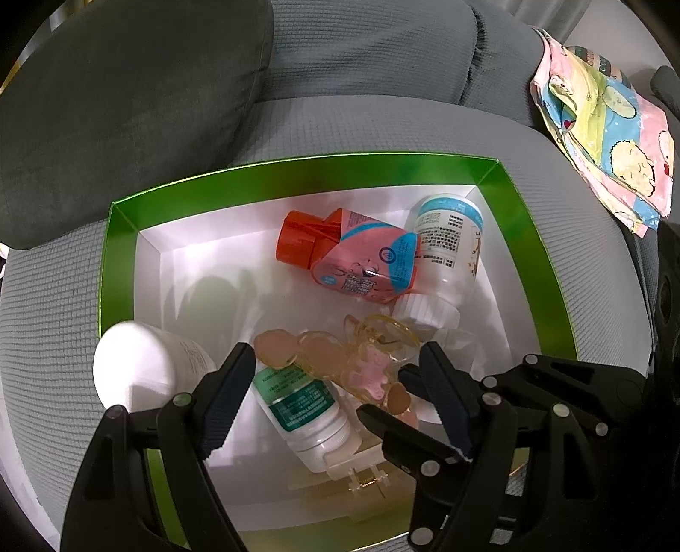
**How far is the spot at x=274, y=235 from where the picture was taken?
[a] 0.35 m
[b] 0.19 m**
b

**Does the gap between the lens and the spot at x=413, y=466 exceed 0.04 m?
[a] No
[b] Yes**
b

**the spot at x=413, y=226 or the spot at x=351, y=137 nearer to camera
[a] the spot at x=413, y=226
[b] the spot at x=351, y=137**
a

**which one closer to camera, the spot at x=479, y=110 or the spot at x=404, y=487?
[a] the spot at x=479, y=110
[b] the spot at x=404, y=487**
b

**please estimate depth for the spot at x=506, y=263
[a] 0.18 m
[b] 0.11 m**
a

